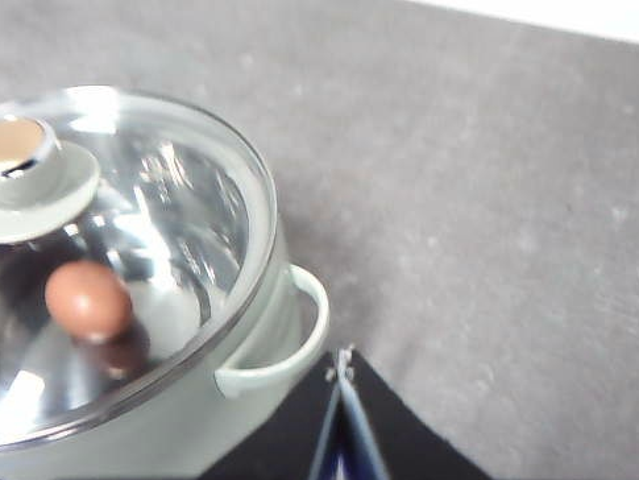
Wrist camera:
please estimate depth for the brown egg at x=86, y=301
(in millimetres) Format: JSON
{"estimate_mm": 351}
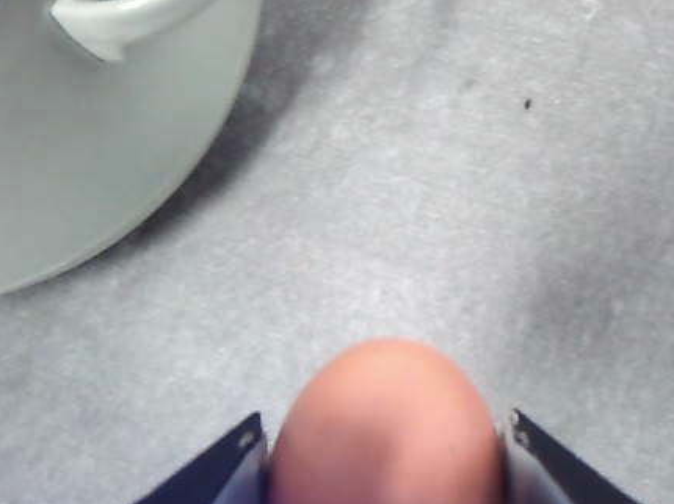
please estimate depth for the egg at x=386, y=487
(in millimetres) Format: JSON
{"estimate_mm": 111}
